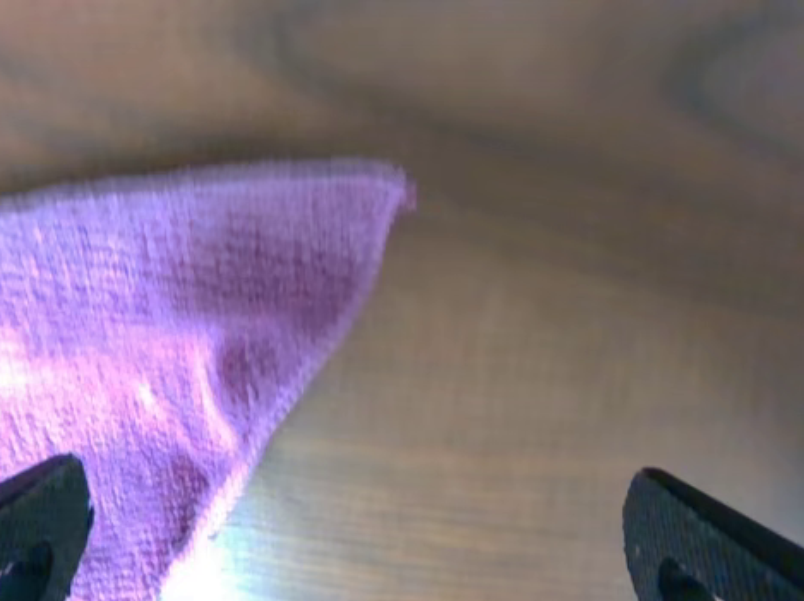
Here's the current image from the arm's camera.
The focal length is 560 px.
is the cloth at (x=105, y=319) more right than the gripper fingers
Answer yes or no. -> no
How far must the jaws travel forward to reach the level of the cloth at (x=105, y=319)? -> 7.3 centimeters
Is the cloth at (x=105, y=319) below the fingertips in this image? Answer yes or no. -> no
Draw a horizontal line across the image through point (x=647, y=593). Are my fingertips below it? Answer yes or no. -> no
